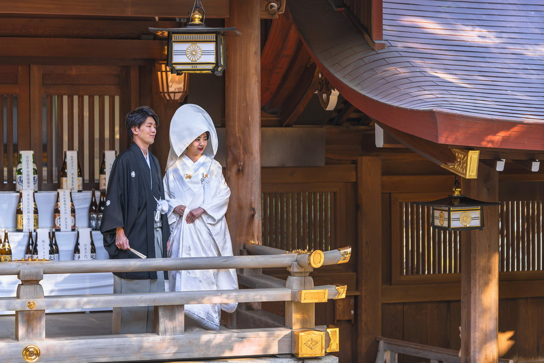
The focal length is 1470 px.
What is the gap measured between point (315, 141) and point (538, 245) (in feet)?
12.8

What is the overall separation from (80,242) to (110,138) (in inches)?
59.5

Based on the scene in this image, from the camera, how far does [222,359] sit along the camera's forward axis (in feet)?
32.5

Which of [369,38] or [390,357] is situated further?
[390,357]

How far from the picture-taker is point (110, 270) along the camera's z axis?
9.28 m

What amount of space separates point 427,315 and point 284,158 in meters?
3.16

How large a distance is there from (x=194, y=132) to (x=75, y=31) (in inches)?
170

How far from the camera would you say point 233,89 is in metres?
12.4

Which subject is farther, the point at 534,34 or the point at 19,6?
the point at 534,34

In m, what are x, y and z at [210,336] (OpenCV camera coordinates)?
(-0.41, 1.03, 9.77)

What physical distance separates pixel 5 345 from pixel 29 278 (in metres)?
0.44

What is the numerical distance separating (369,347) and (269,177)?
2580 mm

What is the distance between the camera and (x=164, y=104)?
15.1 metres

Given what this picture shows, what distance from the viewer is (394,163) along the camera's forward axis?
19047 mm

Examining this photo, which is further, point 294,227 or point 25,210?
point 294,227

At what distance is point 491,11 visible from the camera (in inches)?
598

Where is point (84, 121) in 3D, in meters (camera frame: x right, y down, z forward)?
(-1.95, -0.62, 15.32)

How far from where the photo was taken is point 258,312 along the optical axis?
11.9m

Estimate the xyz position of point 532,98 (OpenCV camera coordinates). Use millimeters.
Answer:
(2286, -729, 12922)

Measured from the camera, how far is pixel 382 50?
13805 millimetres

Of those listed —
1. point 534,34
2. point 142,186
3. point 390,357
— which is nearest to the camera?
point 142,186

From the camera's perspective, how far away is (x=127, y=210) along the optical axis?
1017 centimetres

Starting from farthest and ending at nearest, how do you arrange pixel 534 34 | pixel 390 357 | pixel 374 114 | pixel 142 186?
pixel 390 357 → pixel 534 34 → pixel 374 114 → pixel 142 186
